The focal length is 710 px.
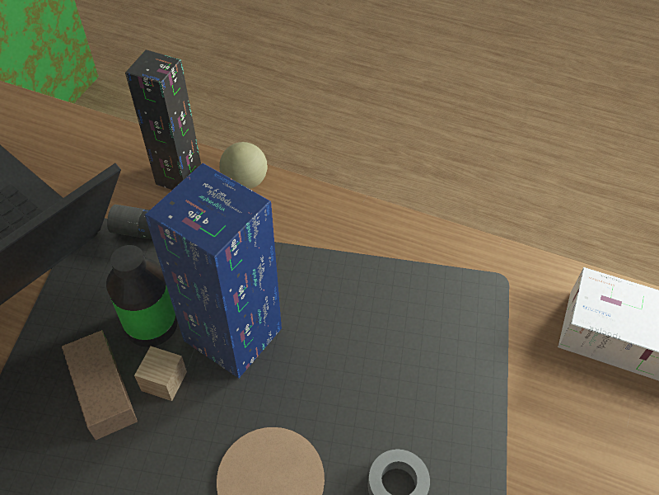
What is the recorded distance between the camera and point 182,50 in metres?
2.302

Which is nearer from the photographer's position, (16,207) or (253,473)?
(253,473)

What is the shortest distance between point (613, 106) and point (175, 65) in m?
1.777

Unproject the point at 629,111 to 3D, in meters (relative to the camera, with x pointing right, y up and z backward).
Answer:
(0.912, 0.412, -2.153)

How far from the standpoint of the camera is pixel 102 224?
825mm

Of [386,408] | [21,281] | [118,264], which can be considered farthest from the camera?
[21,281]

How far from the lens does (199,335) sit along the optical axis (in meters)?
0.691

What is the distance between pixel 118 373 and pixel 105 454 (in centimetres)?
7.5

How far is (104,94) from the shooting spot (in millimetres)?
2171

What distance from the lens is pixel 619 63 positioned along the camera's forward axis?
2290 mm

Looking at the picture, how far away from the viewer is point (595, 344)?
0.707 metres

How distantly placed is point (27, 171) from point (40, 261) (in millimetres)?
187

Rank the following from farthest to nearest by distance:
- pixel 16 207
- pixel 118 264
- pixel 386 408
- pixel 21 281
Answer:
1. pixel 16 207
2. pixel 21 281
3. pixel 386 408
4. pixel 118 264

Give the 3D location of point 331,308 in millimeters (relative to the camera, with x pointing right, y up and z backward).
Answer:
(2, -65, -761)

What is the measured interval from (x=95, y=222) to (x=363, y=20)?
1854mm

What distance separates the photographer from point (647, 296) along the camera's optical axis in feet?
2.352

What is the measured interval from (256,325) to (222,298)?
0.097 metres

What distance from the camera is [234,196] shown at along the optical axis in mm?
581

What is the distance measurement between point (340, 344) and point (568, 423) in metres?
0.236

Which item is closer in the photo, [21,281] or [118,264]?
[118,264]

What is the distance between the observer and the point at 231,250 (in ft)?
1.847

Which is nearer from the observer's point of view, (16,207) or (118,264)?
(118,264)

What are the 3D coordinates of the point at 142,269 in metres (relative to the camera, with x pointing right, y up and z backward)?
(-0.173, -0.020, -0.654)
